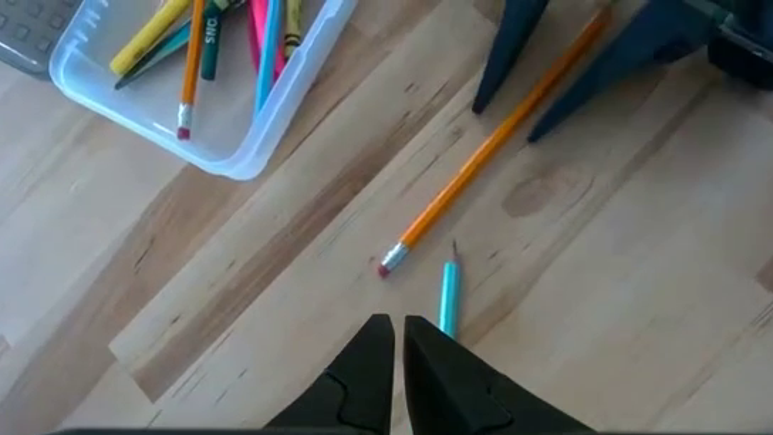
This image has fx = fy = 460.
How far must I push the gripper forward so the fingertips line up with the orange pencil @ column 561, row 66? approx. 0.159 meters
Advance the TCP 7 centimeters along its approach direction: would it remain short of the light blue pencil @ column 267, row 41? yep
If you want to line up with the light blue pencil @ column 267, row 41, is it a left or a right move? left
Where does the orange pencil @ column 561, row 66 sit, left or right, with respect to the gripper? right
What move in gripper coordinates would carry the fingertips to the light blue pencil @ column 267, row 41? 0.061 meters left, 0.081 meters up, 0.174 meters forward
